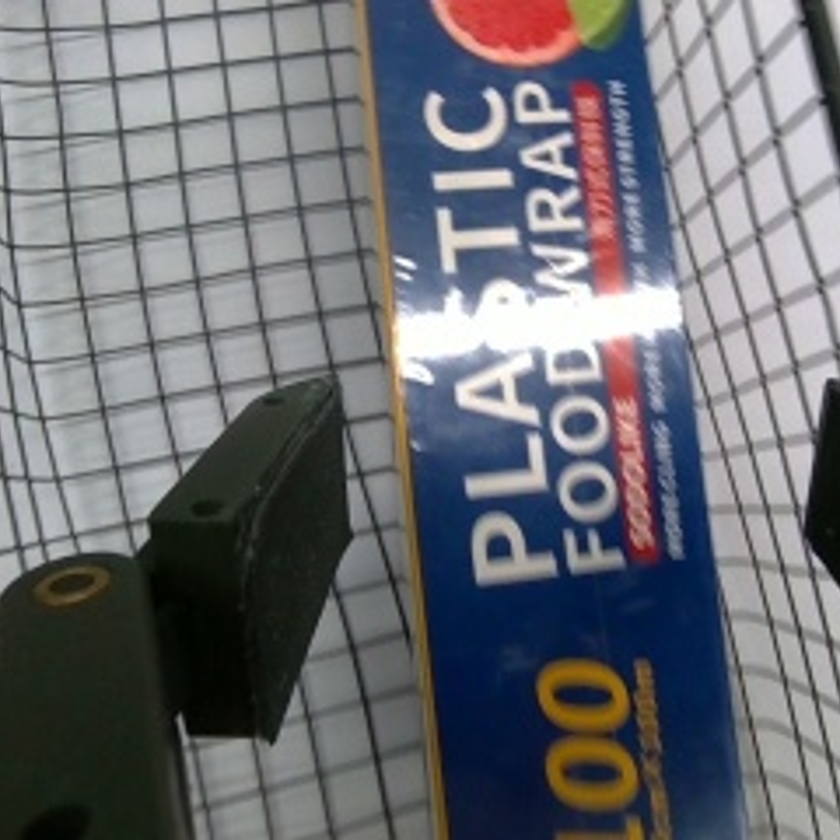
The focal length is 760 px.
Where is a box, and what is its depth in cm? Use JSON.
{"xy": [568, 600], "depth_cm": 12.6}
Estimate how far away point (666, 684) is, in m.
0.126
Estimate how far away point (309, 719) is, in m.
0.179
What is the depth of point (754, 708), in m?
0.191
